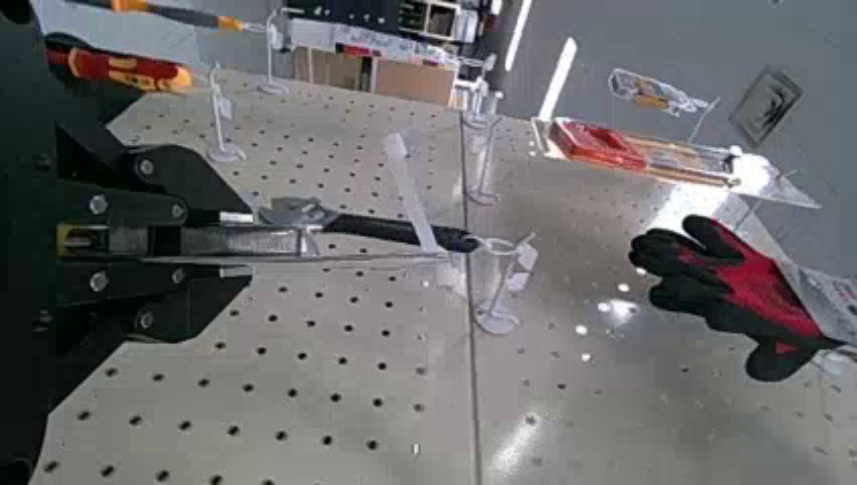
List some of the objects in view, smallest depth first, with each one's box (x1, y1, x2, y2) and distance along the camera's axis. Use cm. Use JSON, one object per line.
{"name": "red black work glove", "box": [629, 216, 843, 382], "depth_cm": 31.9}
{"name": "white pegboard hook", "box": [473, 232, 538, 335], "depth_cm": 37.0}
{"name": "red packaged tool", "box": [550, 117, 647, 170], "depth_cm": 44.7}
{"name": "white pegboard hook", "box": [206, 63, 247, 162], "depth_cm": 46.5}
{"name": "white pegboard hook", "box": [467, 117, 501, 206], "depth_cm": 49.7}

